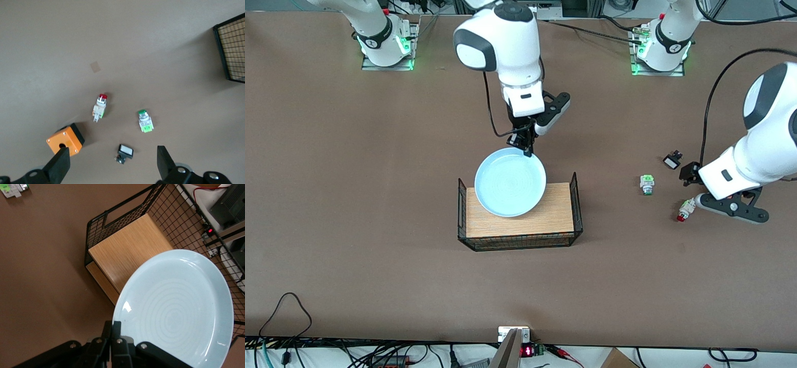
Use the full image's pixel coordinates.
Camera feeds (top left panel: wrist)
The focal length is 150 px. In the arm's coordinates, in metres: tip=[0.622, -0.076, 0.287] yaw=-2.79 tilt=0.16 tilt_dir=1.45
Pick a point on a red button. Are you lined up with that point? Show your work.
Red button: pixel (100, 107)
Spot straight below the gripper: (127, 91)
Error right in the picture ~ -0.076 m
Error up in the picture ~ -0.040 m
Picture right, in the arm's axes = (cos(yaw), sin(yaw)) = (cos(-2.79), sin(-2.79)) = (-0.939, -0.344)
Picture up, in the arm's axes = (-sin(yaw), cos(yaw)) = (0.344, -0.939)
Move = error right * picture right + error up * picture up = -0.076 * (-0.939, -0.344) + (-0.040) * (0.344, -0.939) = (0.058, 0.064) m
New position = tip + move = (0.622, -0.076) + (0.058, 0.064) = (0.680, -0.012) m
Length of the move = sqrt(0.058**2 + 0.064**2) = 0.086 m
Lined up (within 0.02 m)? 0.086 >= 0.02, so no
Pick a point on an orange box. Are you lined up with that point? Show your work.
Orange box: pixel (65, 140)
Spot straight below the gripper: (127, 91)
Error right in the picture ~ -0.179 m
Error up in the picture ~ -0.129 m
Picture right, in the arm's axes = (cos(yaw), sin(yaw)) = (cos(-2.79), sin(-2.79)) = (-0.939, -0.344)
Picture up, in the arm's axes = (-sin(yaw), cos(yaw)) = (0.344, -0.939)
Move = error right * picture right + error up * picture up = -0.179 * (-0.939, -0.344) + (-0.129) * (0.344, -0.939) = (0.124, 0.183) m
New position = tip + move = (0.622, -0.076) + (0.124, 0.183) = (0.746, 0.107) m
Length of the move = sqrt(0.124**2 + 0.183**2) = 0.221 m
Lined up (within 0.02 m)? 0.221 >= 0.02, so no
